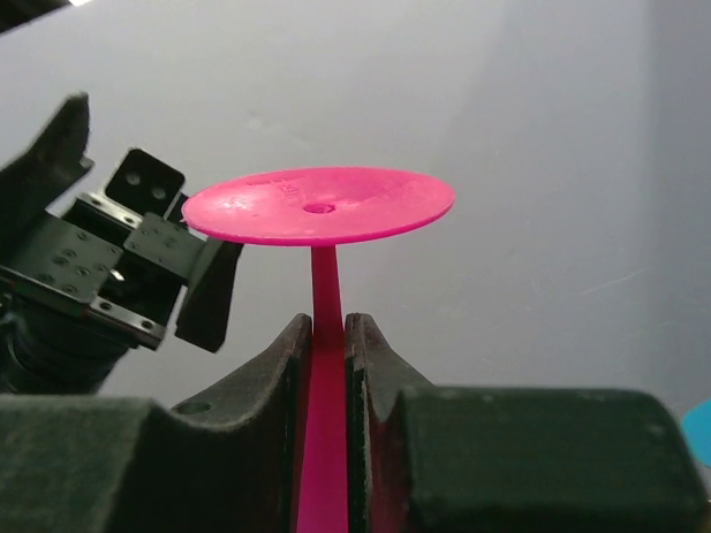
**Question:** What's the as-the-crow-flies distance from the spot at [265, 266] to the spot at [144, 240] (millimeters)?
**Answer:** 343 mm.

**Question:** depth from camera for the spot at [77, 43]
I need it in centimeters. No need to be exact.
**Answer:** 56 cm.

